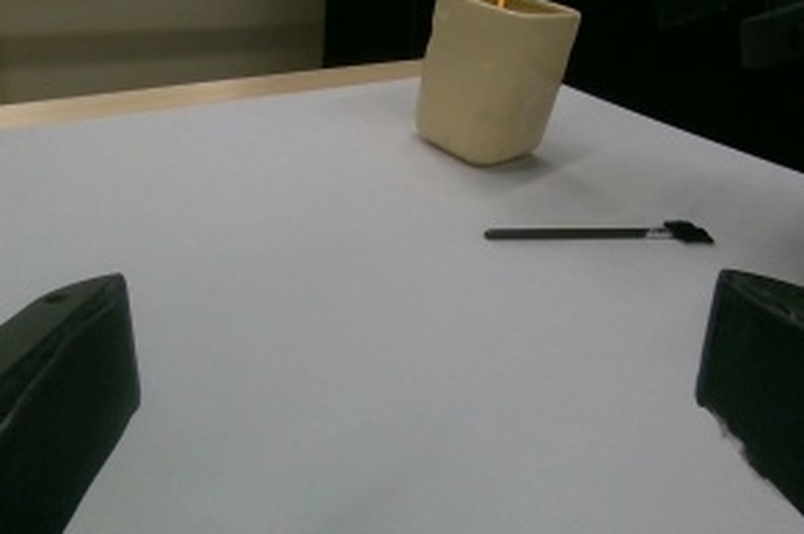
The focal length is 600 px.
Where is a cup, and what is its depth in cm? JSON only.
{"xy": [496, 48], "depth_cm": 39.0}
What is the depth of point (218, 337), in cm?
25.1
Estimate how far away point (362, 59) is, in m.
1.437
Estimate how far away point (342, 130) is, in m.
0.464
